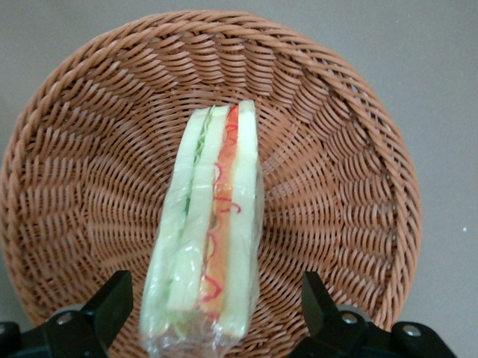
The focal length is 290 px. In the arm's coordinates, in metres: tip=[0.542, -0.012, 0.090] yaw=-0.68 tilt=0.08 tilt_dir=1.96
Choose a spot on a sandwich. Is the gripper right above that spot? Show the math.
Sandwich: at (213, 224)
Going straight down, the gripper lands at: (219, 275)
Error right in the image ≈ 0.000 m
Error up in the image ≈ 0.033 m
Image right, in the arm's axes = (cos(yaw), sin(yaw)) = (cos(-0.68), sin(-0.68)) = (0.778, -0.629)
Image up, in the arm's axes = (-sin(yaw), cos(yaw)) = (0.629, 0.778)
Move = error right * image right + error up * image up = 0.000 * (0.778, -0.629) + 0.033 * (0.629, 0.778) = (0.021, 0.026) m
New position = tip + move = (0.542, -0.012) + (0.021, 0.026) = (0.563, 0.014) m
Distance to move = sqrt(0.021^2 + 0.026^2) = 0.033 m
Lined up (within 0.02 m)? 0.033 >= 0.02, so no
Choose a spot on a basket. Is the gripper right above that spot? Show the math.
Basket: at (336, 171)
Going straight down, the gripper lands at: (219, 275)
Error right in the image ≈ 0.083 m
Error up in the image ≈ 0.052 m
Image right, in the arm's axes = (cos(yaw), sin(yaw)) = (cos(-0.68), sin(-0.68)) = (0.778, -0.629)
Image up, in the arm's axes = (-sin(yaw), cos(yaw)) = (0.629, 0.778)
Move = error right * image right + error up * image up = 0.083 * (0.778, -0.629) + 0.052 * (0.629, 0.778) = (0.097, -0.012) m
New position = tip + move = (0.542, -0.012) + (0.097, -0.012) = (0.639, -0.024) m
Distance to move = sqrt(0.097^2 + (-0.012)^2) = 0.098 m
Lined up (within 0.02 m)? 0.098 >= 0.02, so no
